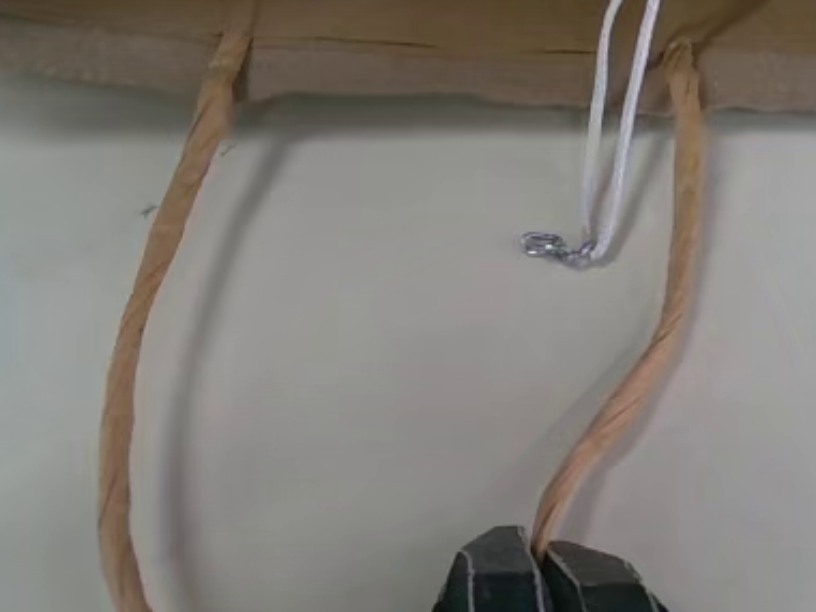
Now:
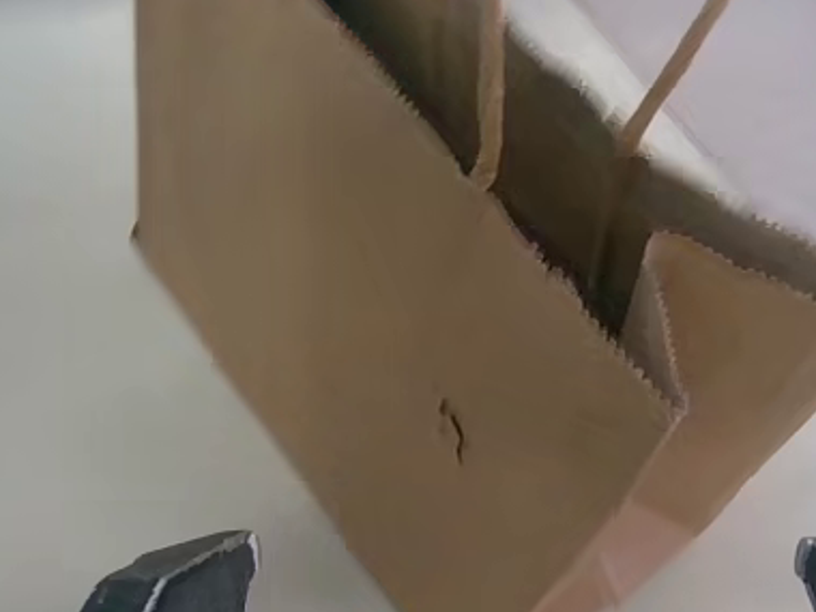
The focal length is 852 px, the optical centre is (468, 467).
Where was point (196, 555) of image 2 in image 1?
on the gripper
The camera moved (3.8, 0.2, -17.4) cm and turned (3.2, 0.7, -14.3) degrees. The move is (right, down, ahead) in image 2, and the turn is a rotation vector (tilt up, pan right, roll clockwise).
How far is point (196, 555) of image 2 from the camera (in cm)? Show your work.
In image 1: it moves with the camera, so can't triangulate
Estimated depth ≈ 8.6 cm
